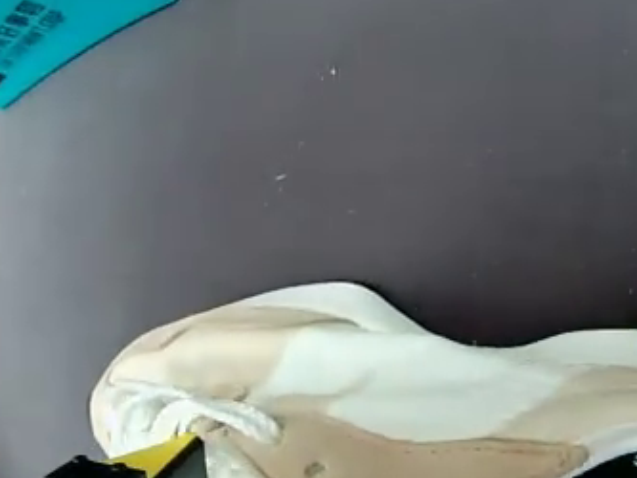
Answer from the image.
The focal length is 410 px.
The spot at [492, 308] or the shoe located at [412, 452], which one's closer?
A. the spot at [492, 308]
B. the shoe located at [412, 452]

B.

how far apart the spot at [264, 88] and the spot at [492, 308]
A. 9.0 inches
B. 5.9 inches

B.

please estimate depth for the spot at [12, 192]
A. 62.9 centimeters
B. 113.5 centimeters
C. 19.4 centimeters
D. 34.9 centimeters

D.

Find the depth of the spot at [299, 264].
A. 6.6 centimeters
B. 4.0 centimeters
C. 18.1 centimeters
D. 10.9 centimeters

C.

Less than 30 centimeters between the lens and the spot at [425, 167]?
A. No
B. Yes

B.

